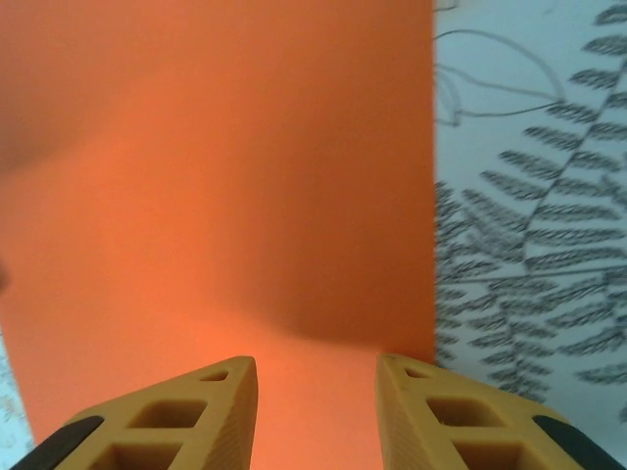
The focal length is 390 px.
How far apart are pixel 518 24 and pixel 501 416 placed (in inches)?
2.64

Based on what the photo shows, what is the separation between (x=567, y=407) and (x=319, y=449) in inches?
2.65

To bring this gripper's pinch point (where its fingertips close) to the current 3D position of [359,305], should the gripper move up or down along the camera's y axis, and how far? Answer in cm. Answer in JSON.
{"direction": "up", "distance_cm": 1.7}

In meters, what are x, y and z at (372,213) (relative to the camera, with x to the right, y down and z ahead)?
(0.013, -0.005, 0.086)

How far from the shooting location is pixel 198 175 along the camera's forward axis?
10.5 centimetres

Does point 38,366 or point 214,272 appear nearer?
point 214,272

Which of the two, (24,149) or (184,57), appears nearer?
(184,57)

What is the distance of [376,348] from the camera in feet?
0.310

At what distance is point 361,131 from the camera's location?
0.083 meters

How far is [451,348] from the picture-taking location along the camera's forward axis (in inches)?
3.40

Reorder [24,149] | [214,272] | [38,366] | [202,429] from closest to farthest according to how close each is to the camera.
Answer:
[202,429] → [214,272] → [24,149] → [38,366]

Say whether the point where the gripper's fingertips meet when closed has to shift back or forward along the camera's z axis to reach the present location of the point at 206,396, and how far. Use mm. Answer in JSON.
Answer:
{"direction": "back", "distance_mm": 22}

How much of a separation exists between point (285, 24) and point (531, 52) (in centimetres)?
4.9

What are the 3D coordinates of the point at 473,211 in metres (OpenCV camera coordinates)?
(0.032, -0.005, 0.077)

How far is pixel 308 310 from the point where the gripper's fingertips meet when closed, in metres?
0.016

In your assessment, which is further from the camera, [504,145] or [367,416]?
[367,416]

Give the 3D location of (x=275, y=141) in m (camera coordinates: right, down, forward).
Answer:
(-0.009, -0.022, 0.092)

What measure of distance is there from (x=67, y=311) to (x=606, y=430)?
0.175 meters

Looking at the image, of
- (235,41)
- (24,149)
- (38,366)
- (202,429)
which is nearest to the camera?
(202,429)

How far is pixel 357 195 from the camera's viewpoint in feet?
0.285

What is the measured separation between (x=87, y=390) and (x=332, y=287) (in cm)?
13.1

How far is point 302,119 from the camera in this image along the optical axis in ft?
0.288

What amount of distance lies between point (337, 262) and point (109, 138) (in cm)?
8.0

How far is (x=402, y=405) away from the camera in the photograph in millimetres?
70

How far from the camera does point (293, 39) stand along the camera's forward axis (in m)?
0.084

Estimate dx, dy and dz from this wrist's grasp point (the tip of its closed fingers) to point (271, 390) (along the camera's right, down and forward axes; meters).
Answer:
(-0.013, 0.012, 0.021)

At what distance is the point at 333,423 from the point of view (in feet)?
0.355
